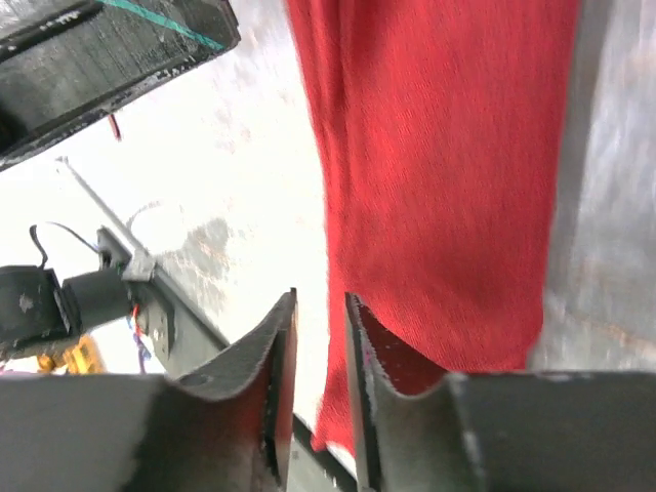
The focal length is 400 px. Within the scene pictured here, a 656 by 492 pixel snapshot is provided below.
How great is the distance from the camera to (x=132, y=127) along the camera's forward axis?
36.3 cm

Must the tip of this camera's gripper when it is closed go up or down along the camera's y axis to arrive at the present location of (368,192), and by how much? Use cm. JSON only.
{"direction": "up", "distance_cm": 4.2}

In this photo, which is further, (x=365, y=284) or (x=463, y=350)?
(x=365, y=284)

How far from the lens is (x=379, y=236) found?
6.12 inches

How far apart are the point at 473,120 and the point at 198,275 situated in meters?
0.267

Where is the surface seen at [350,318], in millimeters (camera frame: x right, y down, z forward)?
(7, 21, 121)

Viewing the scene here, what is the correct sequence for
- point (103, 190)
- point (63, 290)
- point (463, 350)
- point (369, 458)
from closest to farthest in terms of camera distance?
point (369, 458)
point (463, 350)
point (63, 290)
point (103, 190)

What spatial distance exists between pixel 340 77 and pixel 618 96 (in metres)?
0.088

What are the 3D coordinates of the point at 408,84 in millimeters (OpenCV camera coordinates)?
(28, -55, 136)

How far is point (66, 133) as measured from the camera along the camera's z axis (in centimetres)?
11.9

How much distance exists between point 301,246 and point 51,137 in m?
0.130

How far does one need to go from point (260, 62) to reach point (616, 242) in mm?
181

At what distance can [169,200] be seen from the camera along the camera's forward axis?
1.118 feet

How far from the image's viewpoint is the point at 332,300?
0.181 metres

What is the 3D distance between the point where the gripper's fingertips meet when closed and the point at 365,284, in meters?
0.026

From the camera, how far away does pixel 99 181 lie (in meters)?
0.481

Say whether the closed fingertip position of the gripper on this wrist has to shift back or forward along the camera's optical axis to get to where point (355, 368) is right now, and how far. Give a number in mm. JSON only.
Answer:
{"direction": "back", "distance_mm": 32}

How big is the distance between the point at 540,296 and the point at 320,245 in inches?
4.40

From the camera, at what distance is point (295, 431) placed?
0.279 metres

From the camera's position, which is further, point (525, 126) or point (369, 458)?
point (525, 126)

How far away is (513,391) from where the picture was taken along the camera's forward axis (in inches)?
1.30

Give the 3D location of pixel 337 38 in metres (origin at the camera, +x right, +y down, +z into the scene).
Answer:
(0.004, -0.076, 0.144)

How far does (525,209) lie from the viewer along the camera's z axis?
0.391 ft

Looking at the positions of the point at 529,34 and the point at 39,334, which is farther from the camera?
the point at 39,334

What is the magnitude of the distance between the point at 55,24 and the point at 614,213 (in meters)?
0.162

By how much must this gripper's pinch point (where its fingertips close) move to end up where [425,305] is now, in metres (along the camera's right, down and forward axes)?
(0.039, 0.001, 0.001)

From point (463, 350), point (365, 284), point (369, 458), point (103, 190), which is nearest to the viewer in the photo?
point (369, 458)
